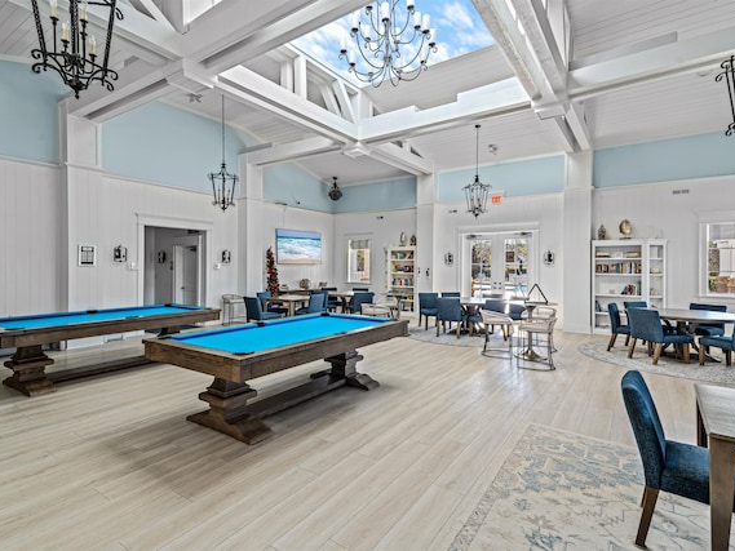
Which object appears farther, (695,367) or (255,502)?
(695,367)

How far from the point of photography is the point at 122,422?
3.47 metres

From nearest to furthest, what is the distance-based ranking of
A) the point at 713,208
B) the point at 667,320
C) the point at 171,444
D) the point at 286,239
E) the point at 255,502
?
the point at 255,502 → the point at 171,444 → the point at 667,320 → the point at 713,208 → the point at 286,239

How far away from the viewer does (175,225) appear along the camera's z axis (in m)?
8.30

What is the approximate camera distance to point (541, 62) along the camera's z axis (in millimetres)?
4490

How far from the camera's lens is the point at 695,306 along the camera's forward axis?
21.9ft

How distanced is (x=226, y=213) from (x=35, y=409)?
626 centimetres

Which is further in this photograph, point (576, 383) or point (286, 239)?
point (286, 239)

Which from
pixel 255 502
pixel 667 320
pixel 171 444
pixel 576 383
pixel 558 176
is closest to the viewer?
pixel 255 502

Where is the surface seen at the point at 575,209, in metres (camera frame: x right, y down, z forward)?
(4.40, -1.39, 8.30)

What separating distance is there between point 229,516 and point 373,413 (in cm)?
175

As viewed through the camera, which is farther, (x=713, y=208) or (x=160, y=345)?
(x=713, y=208)

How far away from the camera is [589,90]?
202 inches

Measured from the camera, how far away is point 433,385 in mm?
4635

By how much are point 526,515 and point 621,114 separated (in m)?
7.63

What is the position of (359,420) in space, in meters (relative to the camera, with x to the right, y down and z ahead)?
(-0.07, 1.32, 3.57)

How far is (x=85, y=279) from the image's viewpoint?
6.52 meters

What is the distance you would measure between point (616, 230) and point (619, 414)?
5686 mm

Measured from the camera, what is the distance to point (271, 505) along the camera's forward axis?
2.30 metres

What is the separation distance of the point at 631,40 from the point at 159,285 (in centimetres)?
1130

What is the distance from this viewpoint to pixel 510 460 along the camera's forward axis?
9.32ft

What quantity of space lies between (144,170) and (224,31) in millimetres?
4525

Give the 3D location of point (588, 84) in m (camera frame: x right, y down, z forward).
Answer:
(2.84, -2.45, 5.04)
